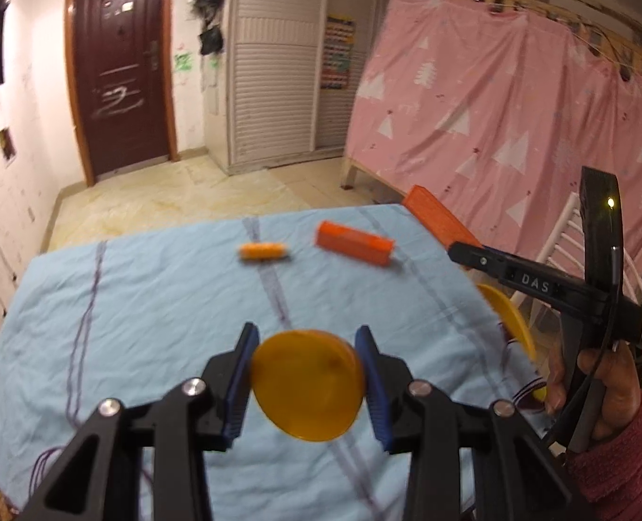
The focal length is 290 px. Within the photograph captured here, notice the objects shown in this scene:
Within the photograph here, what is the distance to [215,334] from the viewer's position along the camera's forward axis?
0.775 ft

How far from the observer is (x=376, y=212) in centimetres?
42.1

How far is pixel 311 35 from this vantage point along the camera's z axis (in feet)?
5.572

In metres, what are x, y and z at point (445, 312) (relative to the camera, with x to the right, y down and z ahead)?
(0.133, 0.055, 0.287)

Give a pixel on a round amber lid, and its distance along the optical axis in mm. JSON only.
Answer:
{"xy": [309, 385], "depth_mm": 94}

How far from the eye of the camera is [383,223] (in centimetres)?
40.2

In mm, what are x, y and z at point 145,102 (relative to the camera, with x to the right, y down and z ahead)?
(-1426, -1326, 1812)

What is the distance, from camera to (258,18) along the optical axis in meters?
1.411

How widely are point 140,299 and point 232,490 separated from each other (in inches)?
7.91

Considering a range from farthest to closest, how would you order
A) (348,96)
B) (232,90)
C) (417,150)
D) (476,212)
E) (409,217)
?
(348,96) > (232,90) > (417,150) > (476,212) > (409,217)

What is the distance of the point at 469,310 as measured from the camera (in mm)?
293

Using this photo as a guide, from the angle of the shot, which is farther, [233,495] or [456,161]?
[456,161]

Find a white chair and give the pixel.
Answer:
(571, 247)

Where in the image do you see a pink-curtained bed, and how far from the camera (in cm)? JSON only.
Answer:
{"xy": [514, 124], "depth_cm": 106.8}

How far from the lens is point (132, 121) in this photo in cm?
183.8

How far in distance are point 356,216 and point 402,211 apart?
0.083 metres

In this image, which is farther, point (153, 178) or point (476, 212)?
point (153, 178)

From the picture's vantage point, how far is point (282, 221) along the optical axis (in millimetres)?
376

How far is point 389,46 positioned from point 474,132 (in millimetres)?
783

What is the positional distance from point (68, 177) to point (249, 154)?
5.387 feet

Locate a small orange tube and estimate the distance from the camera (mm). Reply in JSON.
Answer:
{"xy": [262, 251], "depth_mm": 311}

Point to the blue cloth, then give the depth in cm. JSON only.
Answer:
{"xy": [138, 308], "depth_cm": 24.0}
